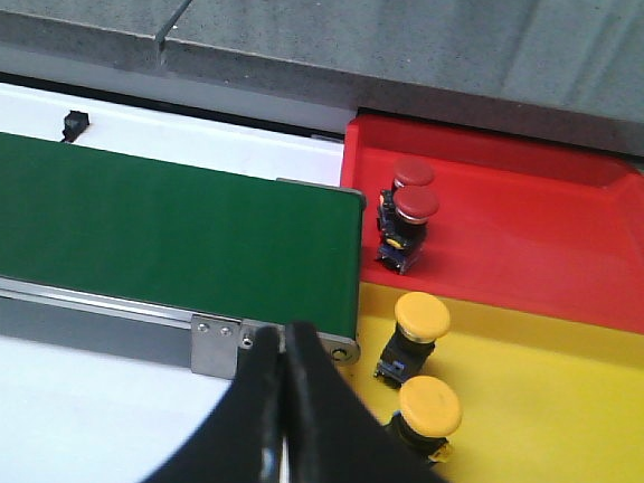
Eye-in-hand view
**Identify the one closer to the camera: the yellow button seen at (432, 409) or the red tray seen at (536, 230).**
the yellow button

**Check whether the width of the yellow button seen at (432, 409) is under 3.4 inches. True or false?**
true

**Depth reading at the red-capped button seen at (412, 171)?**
19.4 inches

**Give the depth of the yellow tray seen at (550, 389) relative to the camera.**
16.9 inches

